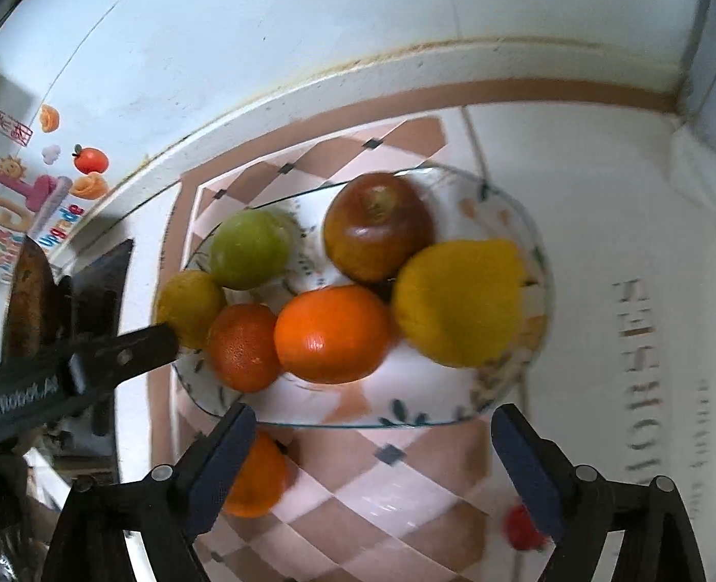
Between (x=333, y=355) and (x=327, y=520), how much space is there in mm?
129

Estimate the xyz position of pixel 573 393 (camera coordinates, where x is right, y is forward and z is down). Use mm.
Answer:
(128, 148, 58)

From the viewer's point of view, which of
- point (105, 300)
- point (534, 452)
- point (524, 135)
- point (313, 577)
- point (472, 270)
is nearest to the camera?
point (534, 452)

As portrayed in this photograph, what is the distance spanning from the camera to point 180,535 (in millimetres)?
44

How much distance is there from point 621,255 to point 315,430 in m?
0.241

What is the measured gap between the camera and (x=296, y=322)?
149 mm

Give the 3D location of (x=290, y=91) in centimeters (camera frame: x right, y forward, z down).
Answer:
(-6.5, 25.2, -19.0)

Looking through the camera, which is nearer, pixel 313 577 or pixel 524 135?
pixel 313 577

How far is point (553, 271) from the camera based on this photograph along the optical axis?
17.3 cm

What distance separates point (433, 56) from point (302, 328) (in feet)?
0.827

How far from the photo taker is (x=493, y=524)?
0.138 m

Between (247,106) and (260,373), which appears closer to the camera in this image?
(260,373)

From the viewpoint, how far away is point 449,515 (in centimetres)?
15.0

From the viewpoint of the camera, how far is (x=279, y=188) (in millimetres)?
269

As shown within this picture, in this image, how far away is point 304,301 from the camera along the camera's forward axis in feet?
0.505

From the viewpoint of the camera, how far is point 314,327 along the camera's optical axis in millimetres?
144

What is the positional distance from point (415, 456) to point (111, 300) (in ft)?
1.339

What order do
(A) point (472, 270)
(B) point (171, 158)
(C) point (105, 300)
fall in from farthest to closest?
1. (C) point (105, 300)
2. (B) point (171, 158)
3. (A) point (472, 270)

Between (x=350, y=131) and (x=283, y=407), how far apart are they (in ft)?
0.773

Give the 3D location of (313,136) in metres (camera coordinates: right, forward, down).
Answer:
(-0.044, 0.277, -0.149)

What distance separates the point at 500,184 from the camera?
0.662 feet

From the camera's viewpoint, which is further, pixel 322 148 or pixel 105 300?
pixel 105 300

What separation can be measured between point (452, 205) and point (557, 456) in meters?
0.161
